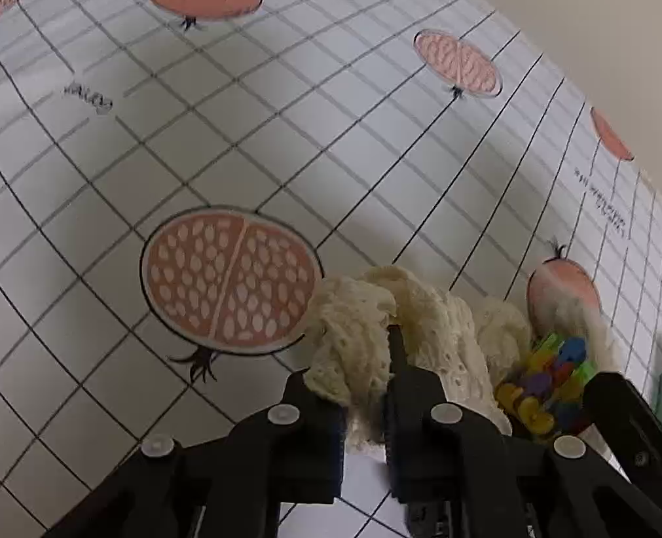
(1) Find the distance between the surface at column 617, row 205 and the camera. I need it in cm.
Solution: It's 26.0 cm away.
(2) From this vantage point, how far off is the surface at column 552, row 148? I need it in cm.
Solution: Maybe 24.9 cm.
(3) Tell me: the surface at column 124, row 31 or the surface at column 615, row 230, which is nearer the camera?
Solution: I'd say the surface at column 124, row 31.
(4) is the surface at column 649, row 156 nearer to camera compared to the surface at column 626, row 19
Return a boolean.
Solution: false
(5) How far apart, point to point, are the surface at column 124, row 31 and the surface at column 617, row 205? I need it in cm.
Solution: Estimated: 36.5 cm.
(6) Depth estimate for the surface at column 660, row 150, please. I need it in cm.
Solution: About 30.7 cm.
